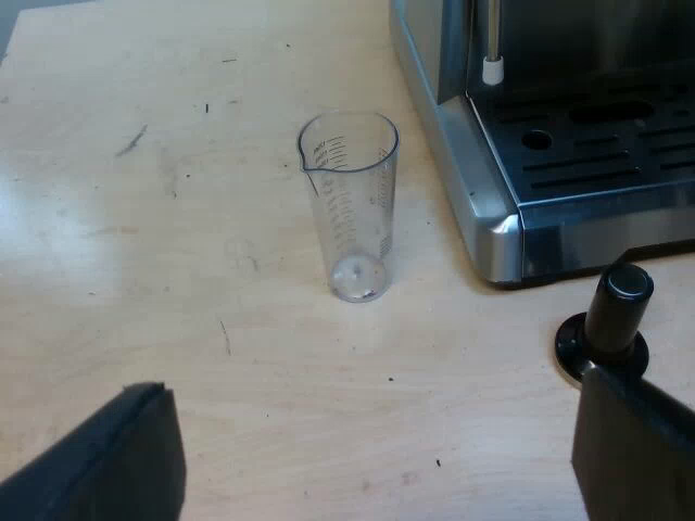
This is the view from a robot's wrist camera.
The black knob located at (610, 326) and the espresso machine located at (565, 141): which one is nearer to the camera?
black knob
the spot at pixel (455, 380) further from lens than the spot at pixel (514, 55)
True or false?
false
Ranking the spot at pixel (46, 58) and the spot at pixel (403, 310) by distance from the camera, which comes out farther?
spot at pixel (46, 58)
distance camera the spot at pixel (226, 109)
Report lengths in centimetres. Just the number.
53.9
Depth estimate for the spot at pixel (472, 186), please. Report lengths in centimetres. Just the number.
39.6
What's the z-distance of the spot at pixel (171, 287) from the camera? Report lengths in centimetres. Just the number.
42.4
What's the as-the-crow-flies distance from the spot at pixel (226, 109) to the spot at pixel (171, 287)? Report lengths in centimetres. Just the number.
18.5
